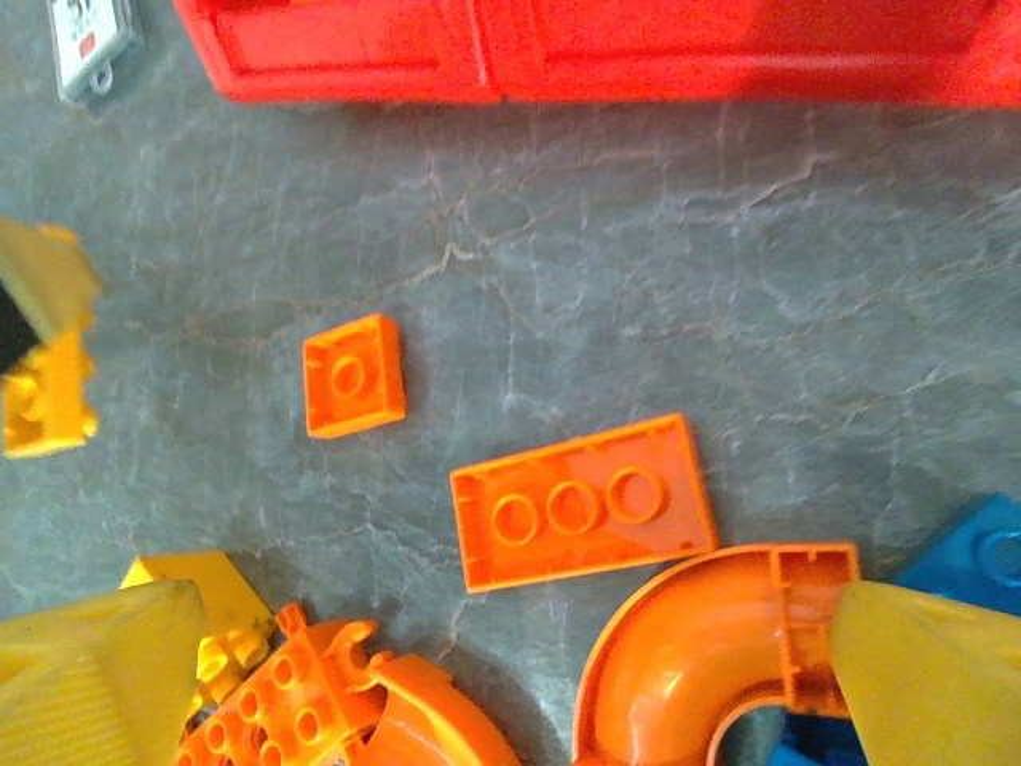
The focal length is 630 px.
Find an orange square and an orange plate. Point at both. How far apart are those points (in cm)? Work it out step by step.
Orange square: at (353, 375), depth ≈ 19.8 cm
Orange plate: at (583, 500), depth ≈ 15.5 cm
Offset across the image ≈ 7.5 cm
Depth offset = 19.8 - 15.5 = 4.3 cm
Distance = √(offset across the image² + depth offset²) = √(7.5² + 4.3²) = 8.6 cm
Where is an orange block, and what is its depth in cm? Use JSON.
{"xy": [279, 702], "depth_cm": 17.4}
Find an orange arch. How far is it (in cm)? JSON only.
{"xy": [718, 647], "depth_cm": 13.3}
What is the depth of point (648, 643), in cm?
14.1
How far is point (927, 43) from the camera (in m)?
0.115
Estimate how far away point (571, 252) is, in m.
0.180
